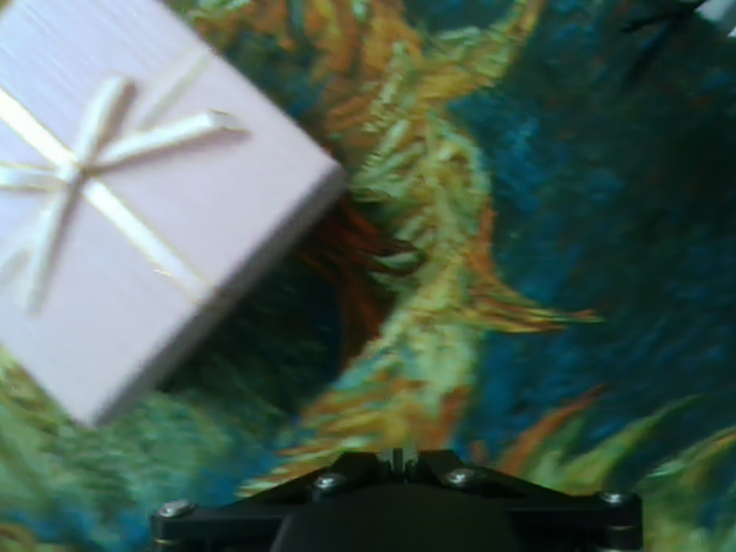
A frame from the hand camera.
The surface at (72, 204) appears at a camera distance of 29 cm.
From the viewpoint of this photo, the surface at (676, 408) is 34 cm away.
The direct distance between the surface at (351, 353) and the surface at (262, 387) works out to 5 cm.
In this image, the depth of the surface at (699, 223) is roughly 34 cm.
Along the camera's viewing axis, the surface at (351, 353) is 36 cm out.
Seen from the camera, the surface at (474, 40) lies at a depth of 35 cm.
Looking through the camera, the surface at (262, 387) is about 36 cm away.
